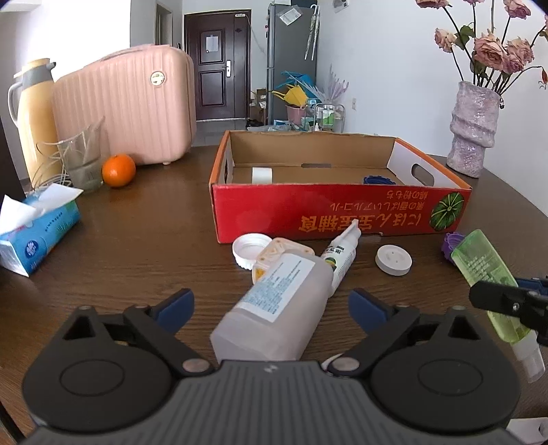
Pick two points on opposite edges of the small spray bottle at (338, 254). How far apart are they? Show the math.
Actual size ~ 2.8 cm
Endpoints: (326, 247), (352, 263)
Apparent size = sqrt((352 - 326)**2 + (263 - 247)**2) = 31 px
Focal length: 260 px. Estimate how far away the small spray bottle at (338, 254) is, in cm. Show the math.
Distance from the camera = focal length * actual size / apparent size = 260 * 2.8 / 31 = 23.5 cm
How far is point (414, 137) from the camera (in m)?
1.050
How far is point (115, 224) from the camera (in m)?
0.302
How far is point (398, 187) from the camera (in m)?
0.247
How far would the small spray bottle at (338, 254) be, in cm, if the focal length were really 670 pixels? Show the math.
Distance from the camera = focal length * actual size / apparent size = 670 * 2.8 / 31 = 60.5 cm
